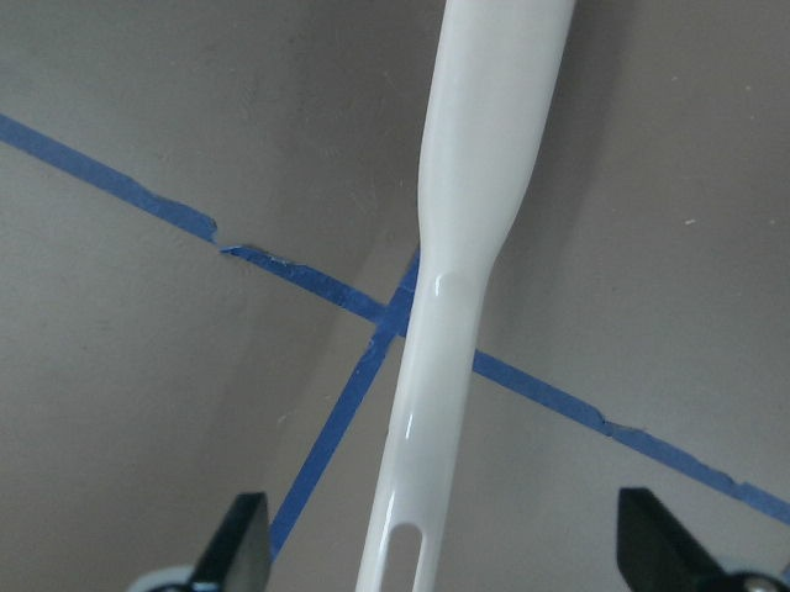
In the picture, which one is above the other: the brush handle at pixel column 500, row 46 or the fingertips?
The brush handle at pixel column 500, row 46.

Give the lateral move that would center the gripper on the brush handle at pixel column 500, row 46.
1.9cm to the right.

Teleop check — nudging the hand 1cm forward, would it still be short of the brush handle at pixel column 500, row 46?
Yep.

